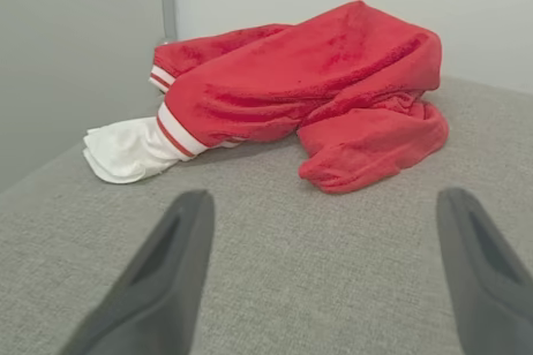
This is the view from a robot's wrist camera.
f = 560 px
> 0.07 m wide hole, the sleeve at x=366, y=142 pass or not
yes
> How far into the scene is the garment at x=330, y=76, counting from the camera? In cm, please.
about 39.2 cm
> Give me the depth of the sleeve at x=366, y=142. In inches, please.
about 13.8 in
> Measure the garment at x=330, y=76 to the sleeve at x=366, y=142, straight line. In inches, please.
about 2.7 in
